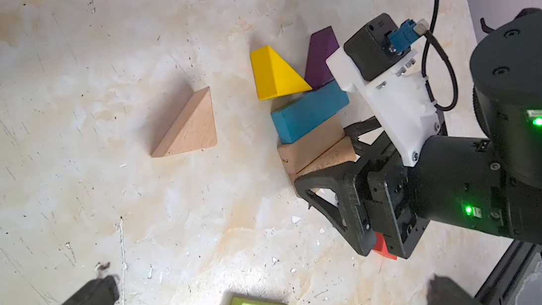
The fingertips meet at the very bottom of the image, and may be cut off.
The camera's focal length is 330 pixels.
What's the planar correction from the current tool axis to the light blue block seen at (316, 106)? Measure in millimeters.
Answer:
Right: 50 millimetres, down: 52 millimetres.
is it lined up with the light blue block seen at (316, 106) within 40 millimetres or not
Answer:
No.
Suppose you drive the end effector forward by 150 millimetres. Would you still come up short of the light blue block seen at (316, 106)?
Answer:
Yes.
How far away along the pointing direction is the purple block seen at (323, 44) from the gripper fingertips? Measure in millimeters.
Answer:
253 millimetres.
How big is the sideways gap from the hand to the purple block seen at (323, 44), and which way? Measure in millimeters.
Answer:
Right: 57 millimetres.
